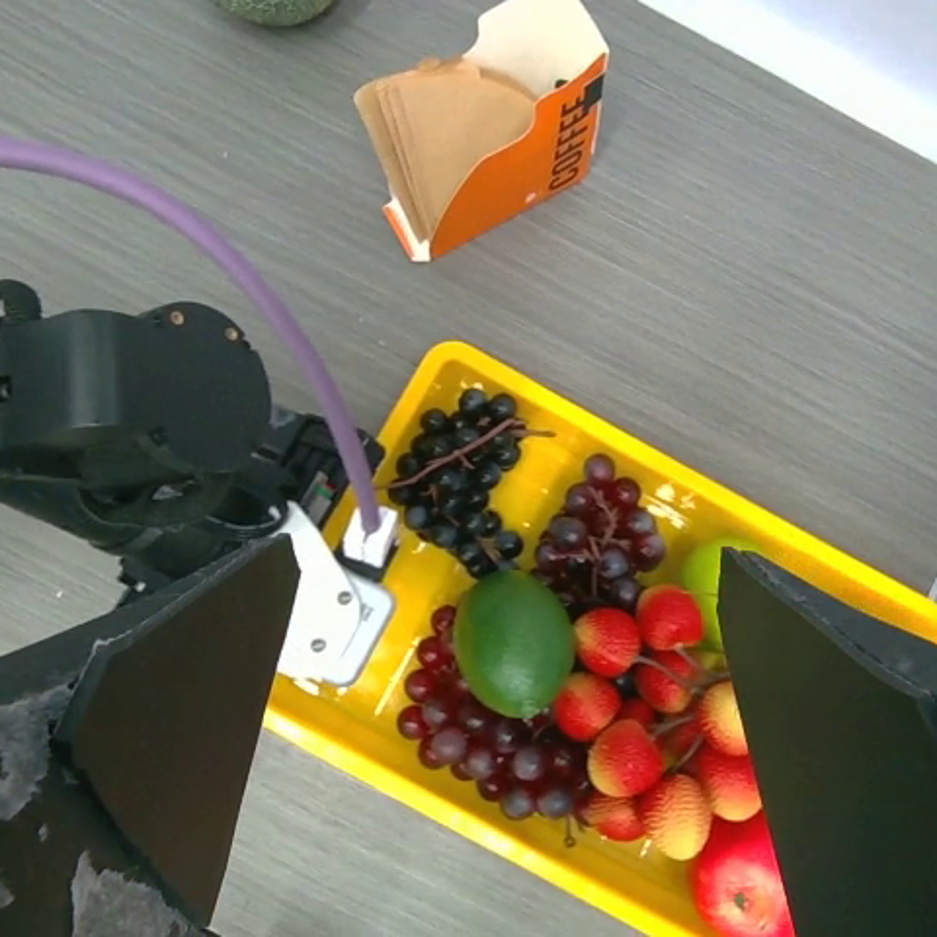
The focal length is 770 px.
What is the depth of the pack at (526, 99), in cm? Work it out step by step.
Real size ≈ 15.4 cm
Edges: (385, 175), (607, 56)
Size in pixels = √((607 - 385)² + (175 - 56)²) = 252 px
Depth = focal length · real size / size in pixels = 770 · 15.4 / 252 = 47.1 cm
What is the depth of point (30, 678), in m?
0.079
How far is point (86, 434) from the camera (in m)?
0.217
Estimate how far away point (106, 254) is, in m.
0.516
